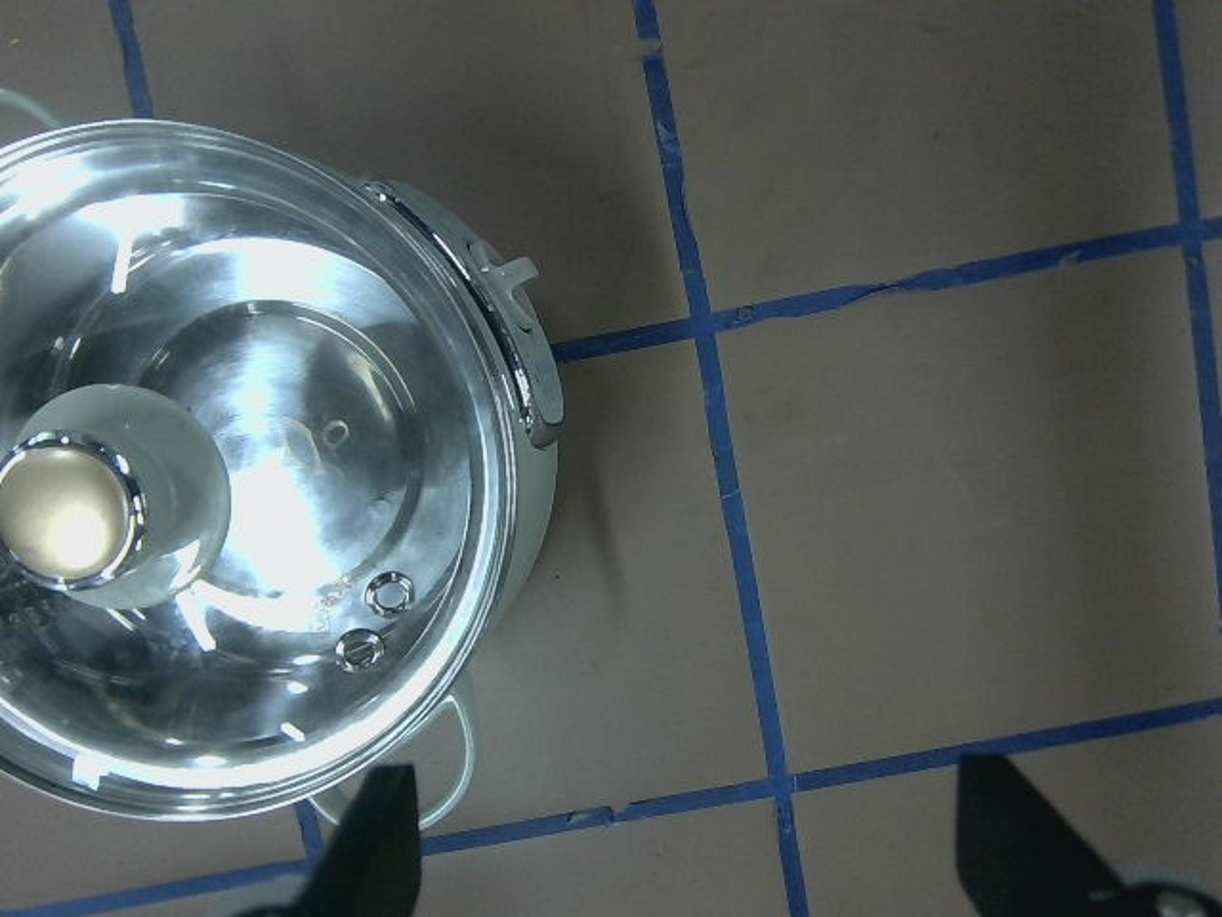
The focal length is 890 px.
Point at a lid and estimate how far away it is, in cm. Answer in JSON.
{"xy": [197, 266], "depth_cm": 34.9}
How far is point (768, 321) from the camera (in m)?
0.425
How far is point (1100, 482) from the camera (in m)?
0.432
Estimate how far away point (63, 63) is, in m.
0.415
